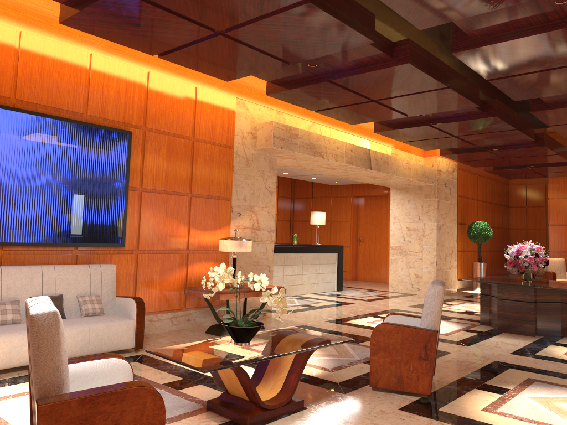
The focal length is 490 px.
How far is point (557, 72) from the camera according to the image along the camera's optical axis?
219 inches

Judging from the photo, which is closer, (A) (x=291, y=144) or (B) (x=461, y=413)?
(B) (x=461, y=413)

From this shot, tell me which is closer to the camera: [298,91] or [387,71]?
[387,71]

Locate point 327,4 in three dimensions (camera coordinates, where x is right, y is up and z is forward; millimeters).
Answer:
(384, 1644, 4284)

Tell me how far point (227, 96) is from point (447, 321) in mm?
5173

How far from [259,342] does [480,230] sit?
37.1 ft

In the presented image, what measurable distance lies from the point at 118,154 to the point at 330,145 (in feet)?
13.6

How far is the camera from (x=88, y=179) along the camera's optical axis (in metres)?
5.74

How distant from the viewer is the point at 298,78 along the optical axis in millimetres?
6382

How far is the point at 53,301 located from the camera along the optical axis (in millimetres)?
5058

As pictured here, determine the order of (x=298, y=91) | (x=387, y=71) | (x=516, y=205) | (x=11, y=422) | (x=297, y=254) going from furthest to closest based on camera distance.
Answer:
(x=516, y=205), (x=297, y=254), (x=298, y=91), (x=387, y=71), (x=11, y=422)

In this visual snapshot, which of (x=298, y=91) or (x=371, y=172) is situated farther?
(x=371, y=172)

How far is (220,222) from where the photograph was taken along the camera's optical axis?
7333 mm

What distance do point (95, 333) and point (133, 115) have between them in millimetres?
2741

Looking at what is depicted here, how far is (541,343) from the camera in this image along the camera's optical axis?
261 inches

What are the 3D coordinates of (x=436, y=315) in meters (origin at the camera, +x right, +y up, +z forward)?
(1.32, -1.06, 4.25)

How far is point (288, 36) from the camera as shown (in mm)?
4813

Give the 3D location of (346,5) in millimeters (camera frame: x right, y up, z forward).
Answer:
(578, 1726, 4510)

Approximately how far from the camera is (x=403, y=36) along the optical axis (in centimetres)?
685

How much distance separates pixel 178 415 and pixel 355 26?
144 inches

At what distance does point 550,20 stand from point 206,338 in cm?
514

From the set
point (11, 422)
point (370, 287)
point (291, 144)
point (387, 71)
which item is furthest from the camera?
point (370, 287)

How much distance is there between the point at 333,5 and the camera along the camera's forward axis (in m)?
4.36
